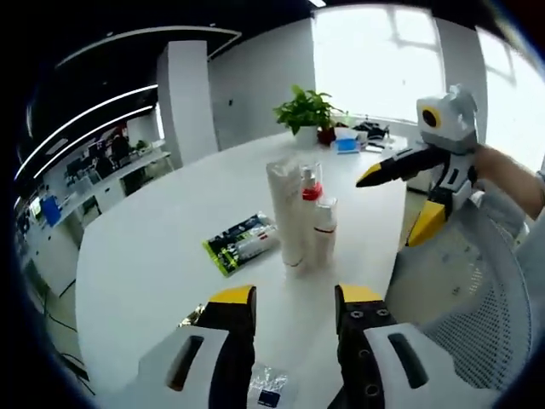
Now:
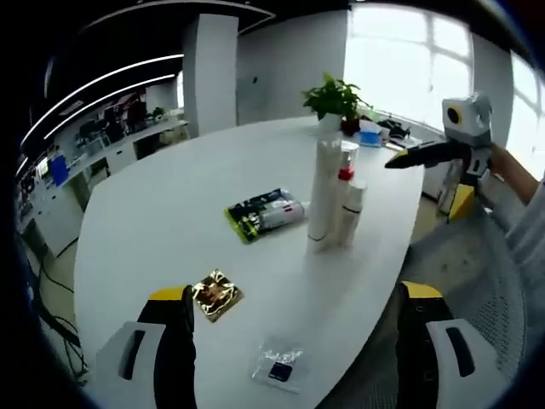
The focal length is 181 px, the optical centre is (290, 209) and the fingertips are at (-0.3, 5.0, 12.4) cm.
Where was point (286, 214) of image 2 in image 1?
[262, 242]
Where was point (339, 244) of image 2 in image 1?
[319, 267]
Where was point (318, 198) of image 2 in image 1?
[286, 224]
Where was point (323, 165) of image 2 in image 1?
[279, 192]
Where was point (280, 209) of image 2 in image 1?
[256, 237]
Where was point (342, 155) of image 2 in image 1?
[304, 175]
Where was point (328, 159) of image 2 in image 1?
[283, 184]
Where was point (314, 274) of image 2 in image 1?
[295, 301]
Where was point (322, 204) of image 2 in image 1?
[291, 229]
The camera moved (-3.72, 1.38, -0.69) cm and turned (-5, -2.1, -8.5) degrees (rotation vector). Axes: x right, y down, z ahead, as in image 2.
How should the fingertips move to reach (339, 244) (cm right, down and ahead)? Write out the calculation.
In image 1: (319, 267)
Lens distortion: small
With the camera's turn undone = (319, 267) rotated by (5, 2.1, 8.5) degrees = (317, 254)
Shift in x = 317 − 339 = -22 px
Pixels from centre = 317 − 290 = 27 px
Depth = (focal length × move right − pixels from centre × move ahead) / shift = (181 × (-3.72) − 27 × (-0.69)) / (-22) = (-673.32 − (-18.63)) / (-22) = -654.69 / (-22) = 29.8 cm
Right of the camera ≈ 8.4 cm
Down from the camera ≈ 6.0 cm
From the fingertips = (right, down, depth) − fingertips = (8.4, 6.0, 29.8) − (-0.3, 5.0, 12.4) = (8.7, 1.0, 17.4) cm
Between the fingers? no
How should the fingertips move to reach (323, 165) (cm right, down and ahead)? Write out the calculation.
In image 1: (279, 192)
Lens distortion: small
With the camera's turn undone = (279, 192) rotated by (5, 2.1, 8.5) degrees = (289, 175)
Shift in x = 289 − 323 = -34 px
Pixels from centre = 289 − 290 = -1 px
Depth = (focal length × move right − pixels from centre × move ahead) / shift = (181 × (-3.72) − (-1) × (-0.69)) / (-34) = (-673.32 − 0.69) / (-34) = -674.01 / (-34) = 19.8 cm
Right of the camera ≈ 3.7 cm
Down from the camera ≈ -5.0 cm
From the fingertips = (right, down, depth) − fingertips = (3.7, -5.0, 19.8) − (-0.3, 5.0, 12.4) = (4.0, -10.0, 7.4) cm
Between the fingers? no
